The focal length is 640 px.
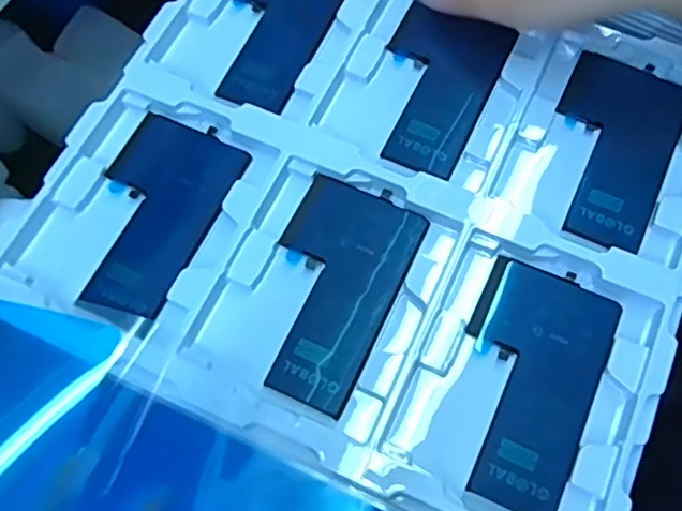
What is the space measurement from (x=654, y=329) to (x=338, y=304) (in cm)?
15.1

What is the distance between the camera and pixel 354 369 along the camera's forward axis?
11.94 inches

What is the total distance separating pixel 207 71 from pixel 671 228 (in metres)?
0.26

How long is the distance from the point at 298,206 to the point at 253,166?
0.108 feet

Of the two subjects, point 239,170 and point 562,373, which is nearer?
point 562,373

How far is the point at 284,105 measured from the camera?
13.92 inches

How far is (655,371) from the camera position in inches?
11.22

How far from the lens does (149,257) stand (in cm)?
32.9

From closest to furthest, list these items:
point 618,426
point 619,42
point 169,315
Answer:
point 618,426 → point 169,315 → point 619,42

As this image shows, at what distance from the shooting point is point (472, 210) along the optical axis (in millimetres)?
321

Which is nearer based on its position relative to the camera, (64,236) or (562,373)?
(562,373)

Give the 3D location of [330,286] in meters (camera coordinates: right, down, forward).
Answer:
(-0.005, 0.015, 0.318)

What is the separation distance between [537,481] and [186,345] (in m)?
0.17

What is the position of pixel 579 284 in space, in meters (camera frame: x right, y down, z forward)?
(0.118, 0.014, 0.310)

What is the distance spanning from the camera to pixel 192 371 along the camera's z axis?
11.97 inches

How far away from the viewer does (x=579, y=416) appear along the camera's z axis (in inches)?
11.31

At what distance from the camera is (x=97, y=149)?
350 mm

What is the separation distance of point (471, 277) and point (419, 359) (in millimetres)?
49

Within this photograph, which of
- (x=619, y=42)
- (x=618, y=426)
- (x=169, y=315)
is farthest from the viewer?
(x=619, y=42)

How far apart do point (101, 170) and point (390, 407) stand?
0.20m

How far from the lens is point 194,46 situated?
374 millimetres

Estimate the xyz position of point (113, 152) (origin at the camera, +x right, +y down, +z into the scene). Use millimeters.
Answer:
(-121, -55, 352)

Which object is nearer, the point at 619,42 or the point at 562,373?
the point at 562,373
